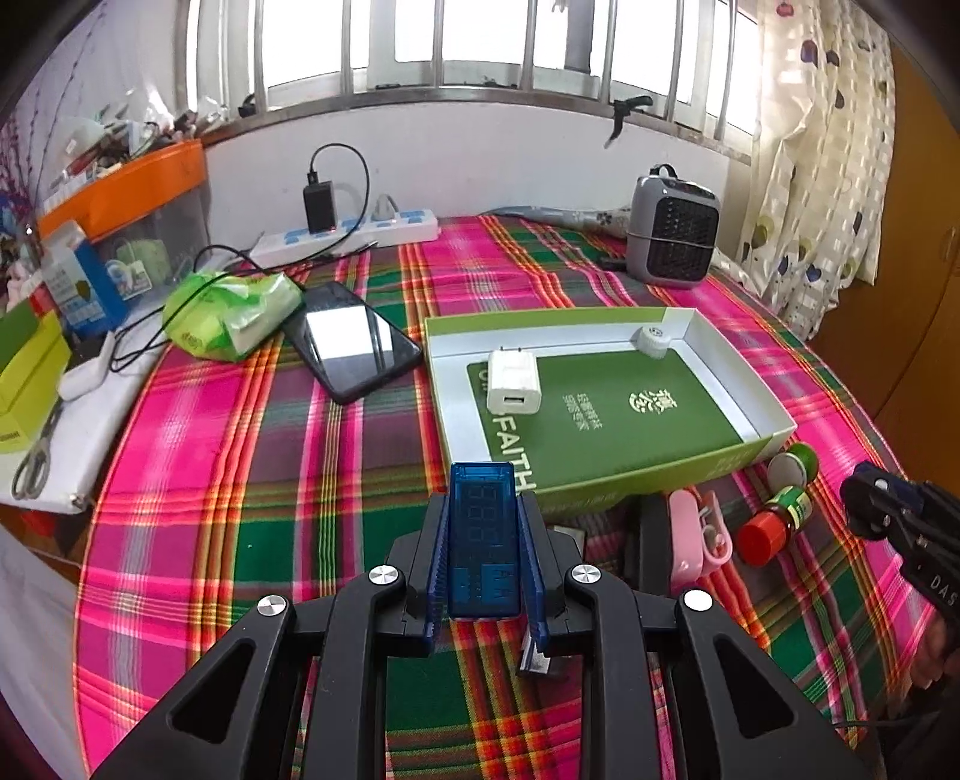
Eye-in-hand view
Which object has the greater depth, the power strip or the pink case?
the power strip
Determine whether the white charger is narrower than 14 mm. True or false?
false
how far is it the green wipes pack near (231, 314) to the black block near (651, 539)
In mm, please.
318 mm
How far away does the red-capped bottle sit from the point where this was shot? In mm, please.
144 mm
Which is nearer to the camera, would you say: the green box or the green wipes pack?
the green box
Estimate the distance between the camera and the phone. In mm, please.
263 mm
